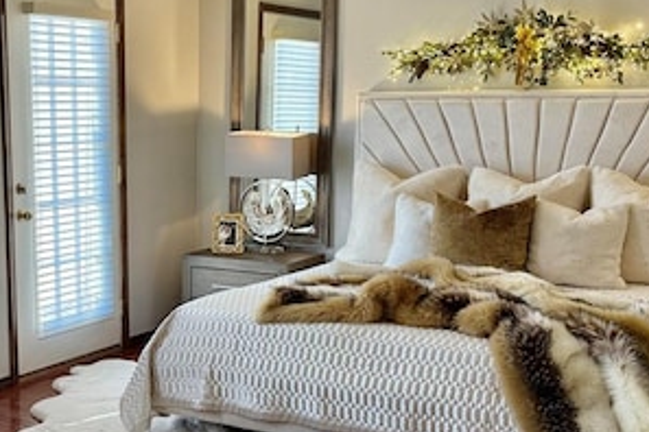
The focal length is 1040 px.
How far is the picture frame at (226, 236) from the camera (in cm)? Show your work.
Edge pixels: (228, 212), (228, 254)
Actual size ≈ 25.0 cm
Size in pixels = 254 - 212 = 42 px
Distance from the camera = focal length × actual size / size in pixels = 1040 × 25.0 / 42 = 619.0 cm
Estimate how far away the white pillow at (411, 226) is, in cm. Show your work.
Edge pixels: (411, 194), (398, 267)
Actual size ≈ 37.1 cm
Size in pixels = √((411 - 398)² + (267 - 194)²) = 74 px
Distance from the camera = focal length × actual size / size in pixels = 1040 × 37.1 / 74 = 521.4 cm
